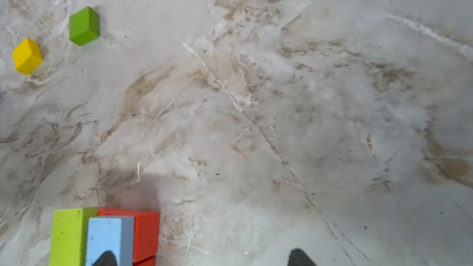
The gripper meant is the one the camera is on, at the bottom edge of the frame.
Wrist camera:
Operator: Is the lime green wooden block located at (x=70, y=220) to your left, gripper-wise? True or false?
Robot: true
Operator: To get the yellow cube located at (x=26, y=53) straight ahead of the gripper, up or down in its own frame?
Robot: up
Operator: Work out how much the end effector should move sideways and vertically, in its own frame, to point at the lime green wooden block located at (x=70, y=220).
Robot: left 9.5 centimetres / down 5.2 centimetres
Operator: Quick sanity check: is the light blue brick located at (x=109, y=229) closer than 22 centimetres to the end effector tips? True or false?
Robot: true
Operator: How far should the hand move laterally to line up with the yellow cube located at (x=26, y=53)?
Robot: left 20.9 centimetres
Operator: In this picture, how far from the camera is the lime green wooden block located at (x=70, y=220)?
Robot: 17.9 centimetres
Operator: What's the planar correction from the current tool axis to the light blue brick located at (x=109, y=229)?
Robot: left 6.1 centimetres / down 4.6 centimetres
